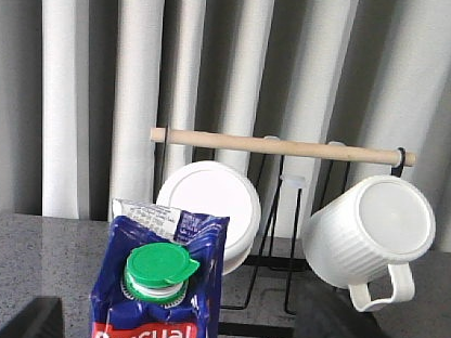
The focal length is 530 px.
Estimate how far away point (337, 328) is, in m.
0.093
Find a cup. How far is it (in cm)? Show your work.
Location: (378, 225)
Endpoints: (342, 195), (412, 295)
Apparent size = √((412 − 342)² + (295 − 195)²) = 122 px
True size ≈ 9.6 cm
Distance = focal length × true size / apparent size = 530 × 9.6 / 122 = 41.7 cm
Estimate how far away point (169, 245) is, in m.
0.260
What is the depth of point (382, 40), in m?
0.626
